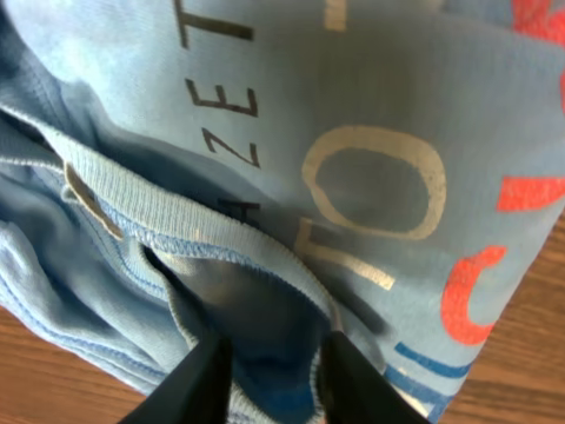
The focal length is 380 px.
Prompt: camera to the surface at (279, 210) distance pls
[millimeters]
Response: 107

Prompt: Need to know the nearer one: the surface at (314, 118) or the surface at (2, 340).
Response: surface at (314, 118)

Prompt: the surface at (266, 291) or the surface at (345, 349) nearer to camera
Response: surface at (345, 349)

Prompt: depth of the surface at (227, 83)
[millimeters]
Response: 82

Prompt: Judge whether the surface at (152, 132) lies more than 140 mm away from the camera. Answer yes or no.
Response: no

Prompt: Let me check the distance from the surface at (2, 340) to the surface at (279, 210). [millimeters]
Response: 185

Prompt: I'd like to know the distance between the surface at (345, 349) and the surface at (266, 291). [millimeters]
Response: 38

